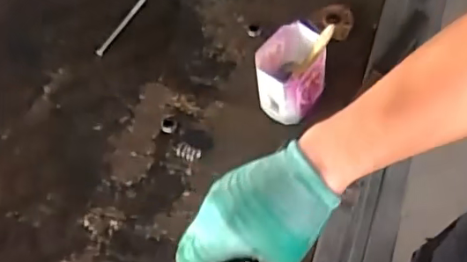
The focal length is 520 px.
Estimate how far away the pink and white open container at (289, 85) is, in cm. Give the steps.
Edges: (290, 23), (290, 125)
True size ≈ 14.3 cm
Size in pixels = 125 - 23 = 102 px
Distance = focal length * true size / size in pixels = 520 * 14.3 / 102 = 72.9 cm
